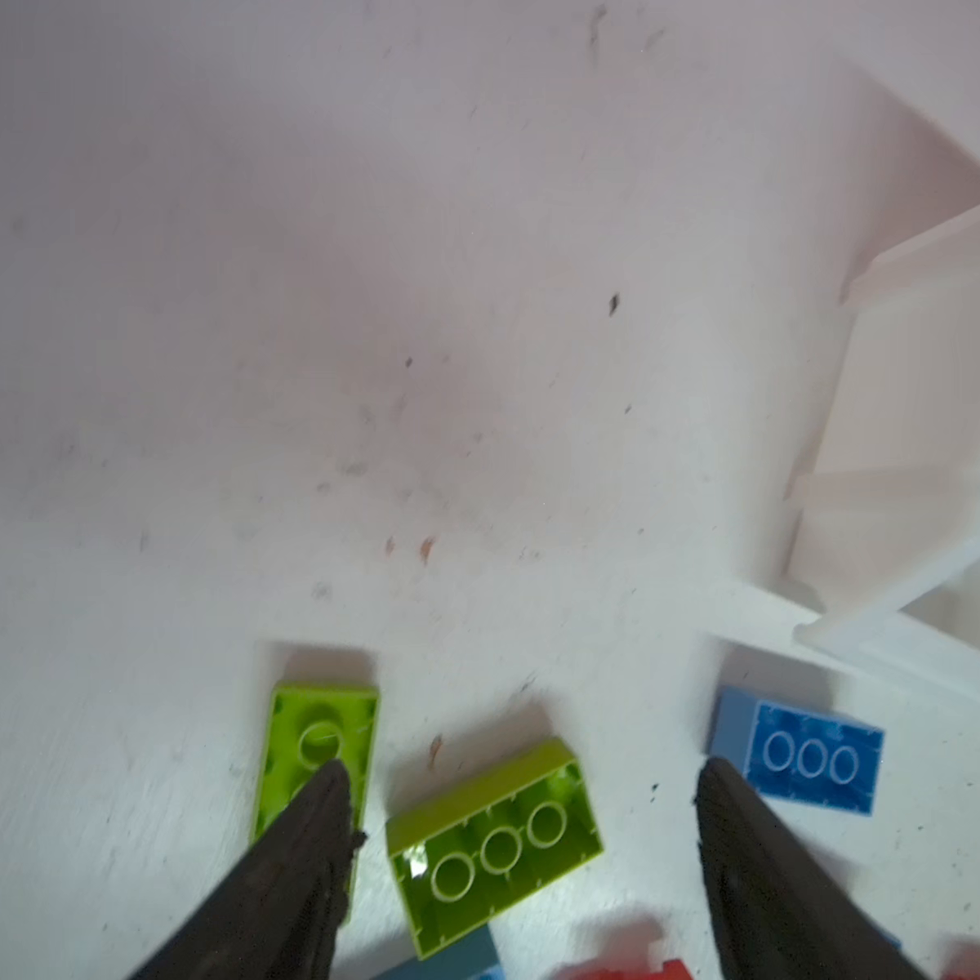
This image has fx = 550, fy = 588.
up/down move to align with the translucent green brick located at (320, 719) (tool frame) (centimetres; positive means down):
5
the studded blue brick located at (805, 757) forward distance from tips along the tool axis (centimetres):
8
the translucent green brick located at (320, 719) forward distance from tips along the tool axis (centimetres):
6
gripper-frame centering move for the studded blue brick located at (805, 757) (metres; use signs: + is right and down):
(0.11, 0.10)
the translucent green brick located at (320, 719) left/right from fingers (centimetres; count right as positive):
-6
